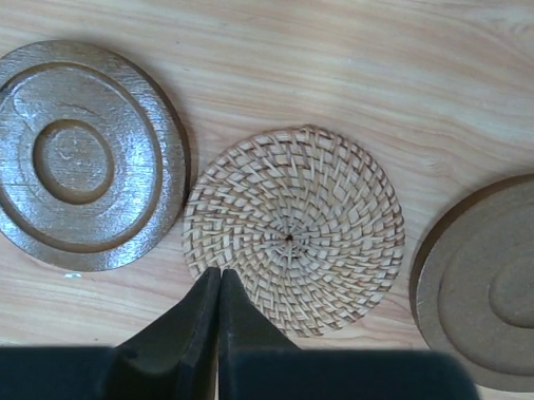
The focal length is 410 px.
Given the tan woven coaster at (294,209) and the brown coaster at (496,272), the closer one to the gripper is the tan woven coaster.
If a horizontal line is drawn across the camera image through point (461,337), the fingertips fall above it.
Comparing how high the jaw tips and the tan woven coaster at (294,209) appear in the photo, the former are lower.
